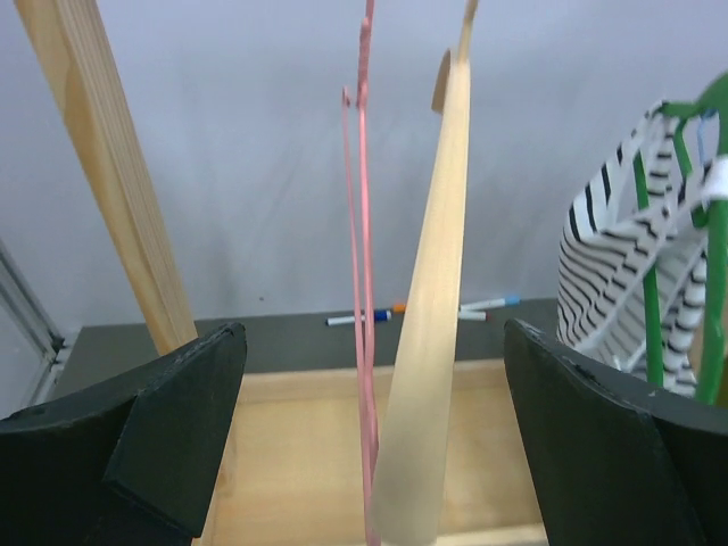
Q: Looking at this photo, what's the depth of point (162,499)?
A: Close to 4 in.
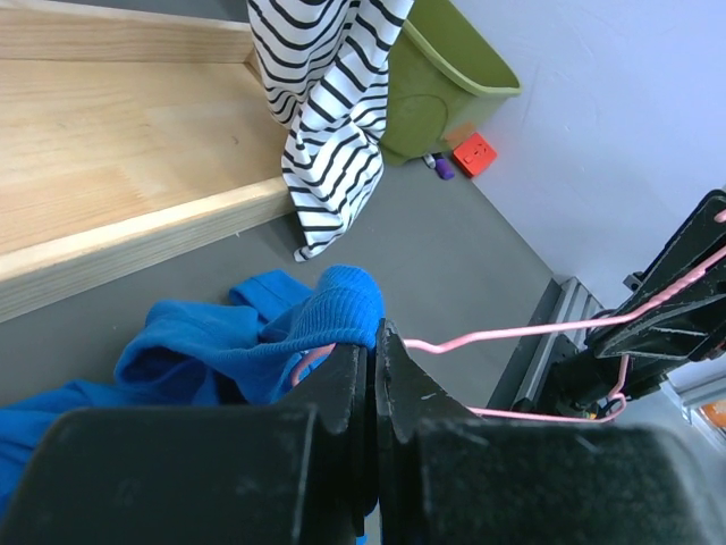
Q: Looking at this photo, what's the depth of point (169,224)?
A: Close to 13 in.
